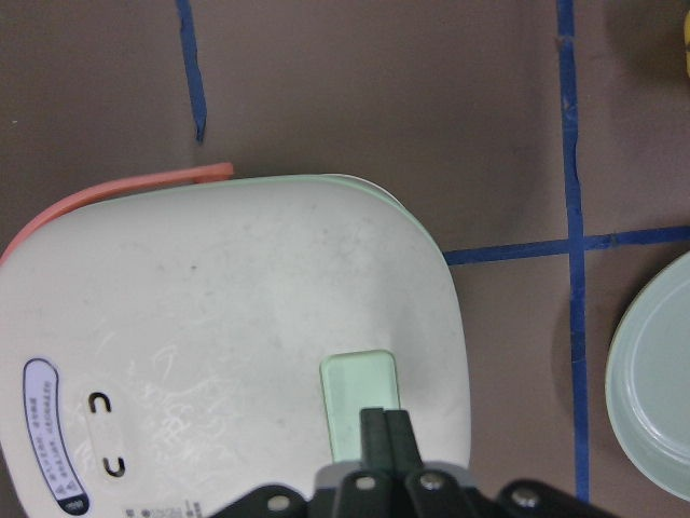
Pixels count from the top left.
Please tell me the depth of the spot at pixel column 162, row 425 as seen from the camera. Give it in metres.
0.180

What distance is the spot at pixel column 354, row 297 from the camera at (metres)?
0.170

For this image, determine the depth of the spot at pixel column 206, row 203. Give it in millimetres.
176

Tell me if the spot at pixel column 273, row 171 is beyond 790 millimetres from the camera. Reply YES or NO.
NO.

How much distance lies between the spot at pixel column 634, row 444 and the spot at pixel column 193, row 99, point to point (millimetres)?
388

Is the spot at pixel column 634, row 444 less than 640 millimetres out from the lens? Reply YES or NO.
YES.

